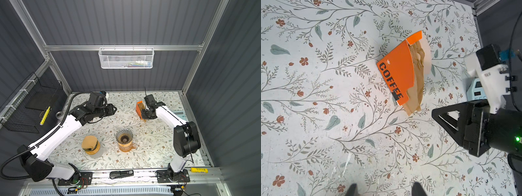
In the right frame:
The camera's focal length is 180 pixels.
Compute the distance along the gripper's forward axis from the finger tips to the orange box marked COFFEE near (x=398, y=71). ~29 cm
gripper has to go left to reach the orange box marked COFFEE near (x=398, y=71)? no
